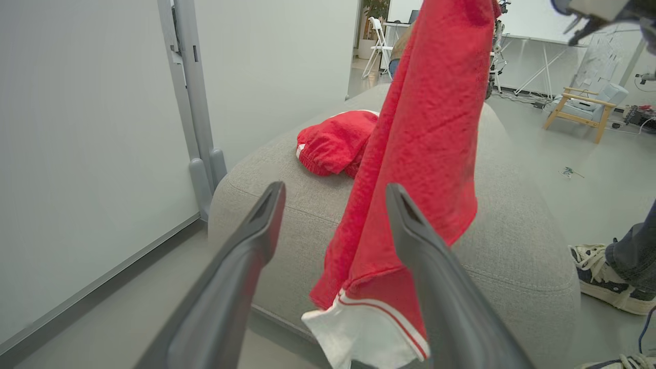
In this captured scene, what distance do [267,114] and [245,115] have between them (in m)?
0.10

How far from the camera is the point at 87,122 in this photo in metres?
0.41

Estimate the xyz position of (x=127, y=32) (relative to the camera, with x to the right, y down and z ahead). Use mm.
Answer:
(-355, -257, 428)

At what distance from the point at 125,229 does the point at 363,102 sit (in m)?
0.69

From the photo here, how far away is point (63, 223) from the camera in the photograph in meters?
0.41

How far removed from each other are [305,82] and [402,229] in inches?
39.21

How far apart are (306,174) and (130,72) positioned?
1.270 feet

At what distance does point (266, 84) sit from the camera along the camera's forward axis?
796mm

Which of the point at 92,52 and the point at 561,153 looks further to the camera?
the point at 561,153

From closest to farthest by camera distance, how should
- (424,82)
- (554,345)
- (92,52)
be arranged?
(424,82)
(554,345)
(92,52)

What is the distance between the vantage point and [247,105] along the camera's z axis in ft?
2.46

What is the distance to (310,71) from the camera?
1011 mm

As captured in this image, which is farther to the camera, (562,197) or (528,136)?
(528,136)

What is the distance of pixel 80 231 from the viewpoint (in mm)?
442

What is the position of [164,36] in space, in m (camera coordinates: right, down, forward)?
(-0.326, -0.281, 0.488)

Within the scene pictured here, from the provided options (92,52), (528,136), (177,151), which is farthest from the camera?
(528,136)

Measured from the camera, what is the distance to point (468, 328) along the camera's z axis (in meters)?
0.06

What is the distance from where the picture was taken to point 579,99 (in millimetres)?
2133

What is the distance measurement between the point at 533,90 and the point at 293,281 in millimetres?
3791

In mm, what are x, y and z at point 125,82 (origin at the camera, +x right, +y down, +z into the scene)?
(-372, -173, 449)

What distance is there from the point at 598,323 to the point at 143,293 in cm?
111.4

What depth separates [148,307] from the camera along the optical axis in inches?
20.80

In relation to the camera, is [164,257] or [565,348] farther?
[164,257]
